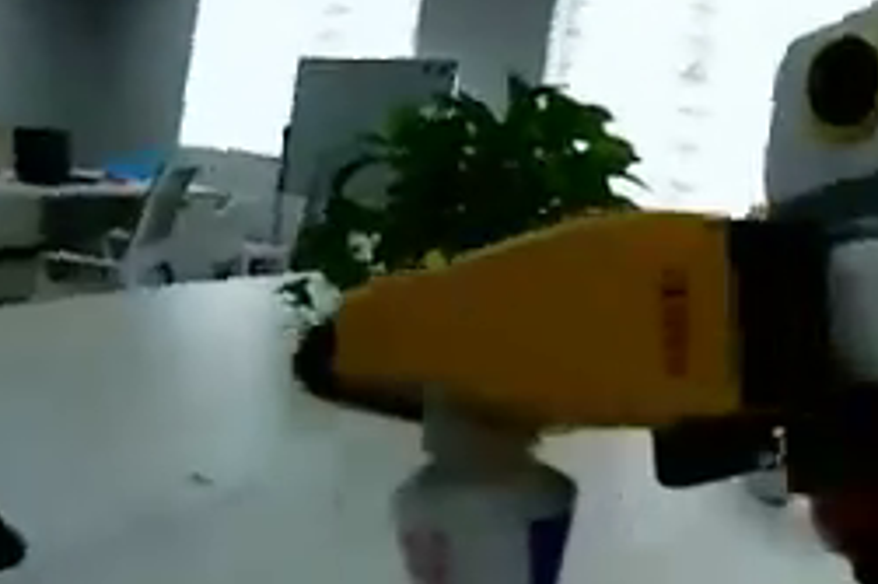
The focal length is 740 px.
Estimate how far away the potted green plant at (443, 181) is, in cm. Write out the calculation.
Physical span ≈ 40.6 cm
Opposite edges: (304, 229), (609, 126)
Apparent span = √((609 − 304)² + (229 − 126)²) = 322 px
Depth = focal length × physical span ÷ apparent span = 740 × 40.6 ÷ 322 = 93.3 cm
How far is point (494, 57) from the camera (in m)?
2.729
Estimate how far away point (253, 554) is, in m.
0.429
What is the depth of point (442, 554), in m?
0.094
